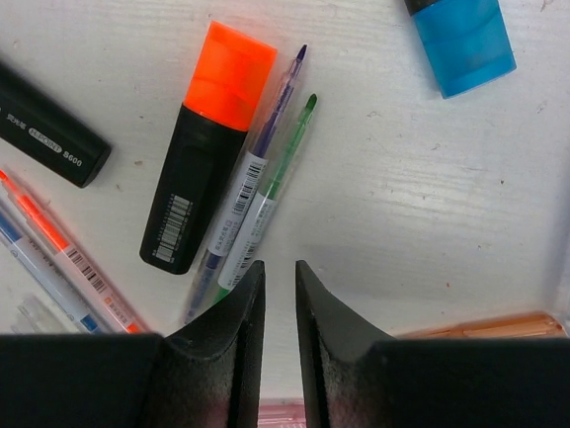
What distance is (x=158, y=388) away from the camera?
0.035 meters

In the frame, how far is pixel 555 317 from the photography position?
17.4cm

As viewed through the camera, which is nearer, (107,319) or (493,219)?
(493,219)

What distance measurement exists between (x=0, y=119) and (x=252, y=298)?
0.128 metres

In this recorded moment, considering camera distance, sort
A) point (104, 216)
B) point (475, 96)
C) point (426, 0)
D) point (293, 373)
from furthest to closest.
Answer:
point (293, 373) → point (104, 216) → point (475, 96) → point (426, 0)

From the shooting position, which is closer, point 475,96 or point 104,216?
point 475,96

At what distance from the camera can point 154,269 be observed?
186 millimetres

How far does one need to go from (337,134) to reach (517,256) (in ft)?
0.318

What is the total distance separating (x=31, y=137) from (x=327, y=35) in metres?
0.124

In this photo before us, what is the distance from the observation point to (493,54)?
0.132m

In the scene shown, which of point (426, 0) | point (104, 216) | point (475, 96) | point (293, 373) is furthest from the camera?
point (293, 373)

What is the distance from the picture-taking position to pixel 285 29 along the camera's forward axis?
0.483 ft

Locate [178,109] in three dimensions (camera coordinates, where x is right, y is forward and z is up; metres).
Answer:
(-0.044, 0.160, 0.043)

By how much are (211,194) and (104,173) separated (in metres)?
0.053

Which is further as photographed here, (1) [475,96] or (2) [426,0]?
(1) [475,96]

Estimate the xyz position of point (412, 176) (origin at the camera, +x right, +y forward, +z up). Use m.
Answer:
(0.053, 0.162, 0.016)

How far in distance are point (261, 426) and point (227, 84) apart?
0.593 ft

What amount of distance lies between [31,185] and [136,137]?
57mm

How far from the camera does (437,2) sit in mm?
128

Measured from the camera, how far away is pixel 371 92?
0.152 m

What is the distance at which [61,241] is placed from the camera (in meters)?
0.180

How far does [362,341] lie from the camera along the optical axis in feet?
0.254

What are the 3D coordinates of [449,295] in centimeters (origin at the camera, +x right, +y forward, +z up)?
(7.7, 17.9, -3.8)
